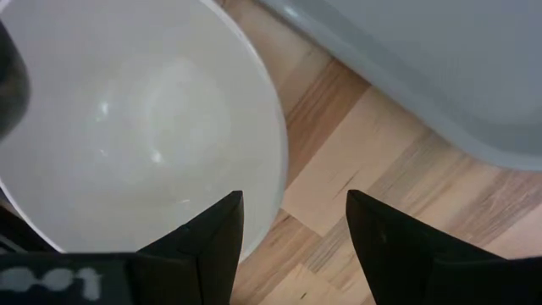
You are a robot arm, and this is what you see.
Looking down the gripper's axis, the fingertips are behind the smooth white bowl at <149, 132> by 0.100 meters.
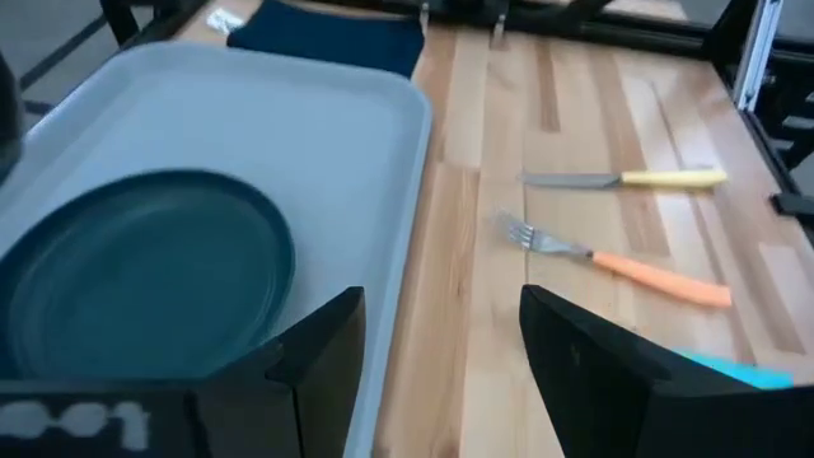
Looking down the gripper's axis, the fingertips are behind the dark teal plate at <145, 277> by 0.175 meters.
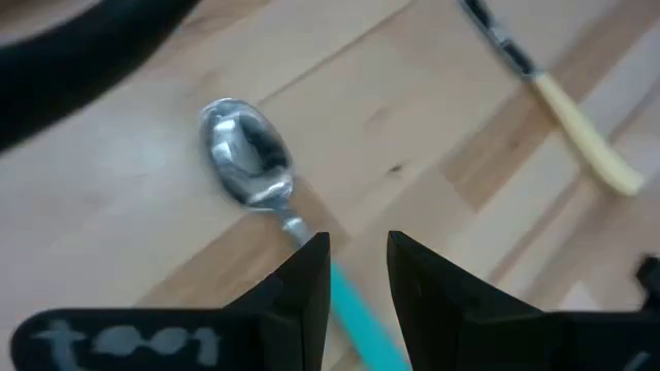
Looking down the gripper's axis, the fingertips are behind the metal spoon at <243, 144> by 0.069 meters.
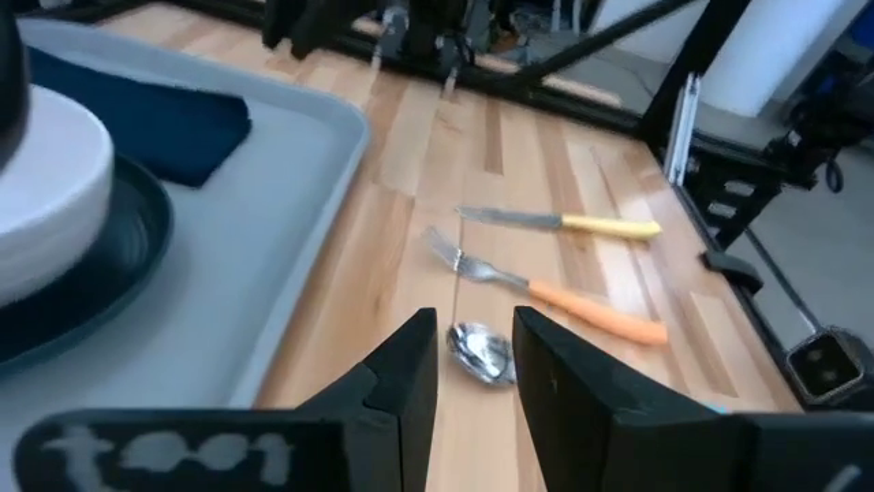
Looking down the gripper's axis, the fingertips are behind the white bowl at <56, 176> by 0.126 meters.
